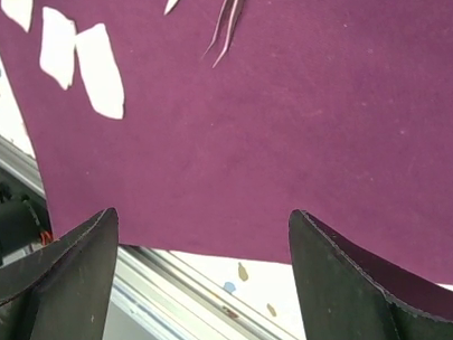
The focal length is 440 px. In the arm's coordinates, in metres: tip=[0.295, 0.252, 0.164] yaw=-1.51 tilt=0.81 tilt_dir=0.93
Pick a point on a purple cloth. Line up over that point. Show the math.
Purple cloth: at (378, 101)
Where the gripper would land: (365, 121)
Offset right in the image ≈ 0.007 m
Offset up in the image ≈ 0.013 m
Image right, in the arm's axes = (cos(yaw), sin(yaw)) = (cos(-1.51), sin(-1.51)) = (0.061, -0.998)
Image up, in the arm's axes = (-sin(yaw), cos(yaw)) = (0.998, 0.061)
Move = offset right × image right + offset up × image up = 0.007 × (0.061, -0.998) + 0.013 × (0.998, 0.061) = (0.013, -0.006) m
Goal = tip + move = (0.295, 0.252) + (0.013, -0.006) = (0.308, 0.246) m
Length of the move = √(0.013² + (-0.006)²) = 0.014 m
Lined up to begin with (within 0.02 m)? 0.014 < 0.02, so yes
